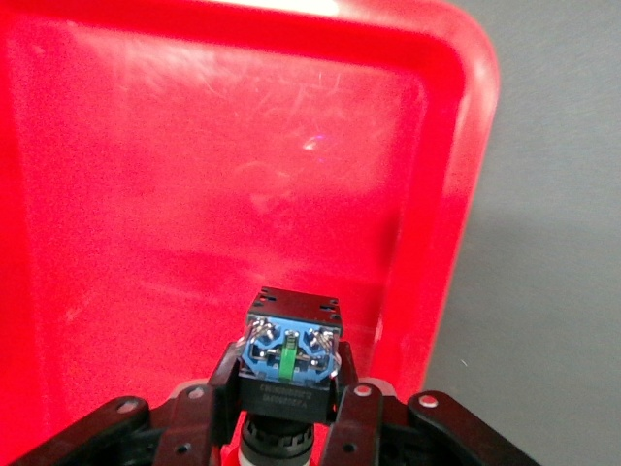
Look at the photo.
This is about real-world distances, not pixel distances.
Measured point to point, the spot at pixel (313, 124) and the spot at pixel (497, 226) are 11.9 cm apart.
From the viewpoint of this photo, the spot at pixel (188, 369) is 24.9 cm away.
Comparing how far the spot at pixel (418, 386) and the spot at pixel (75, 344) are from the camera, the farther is the spot at pixel (75, 344).
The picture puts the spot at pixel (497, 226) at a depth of 21.5 cm.
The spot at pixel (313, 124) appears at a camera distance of 20.2 cm.
